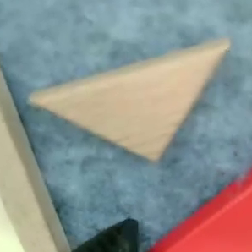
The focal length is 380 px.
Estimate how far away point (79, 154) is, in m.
0.105
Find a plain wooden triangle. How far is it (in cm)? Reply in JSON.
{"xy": [135, 101], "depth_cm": 8.8}
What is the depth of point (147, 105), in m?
0.088
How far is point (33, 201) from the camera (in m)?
0.100
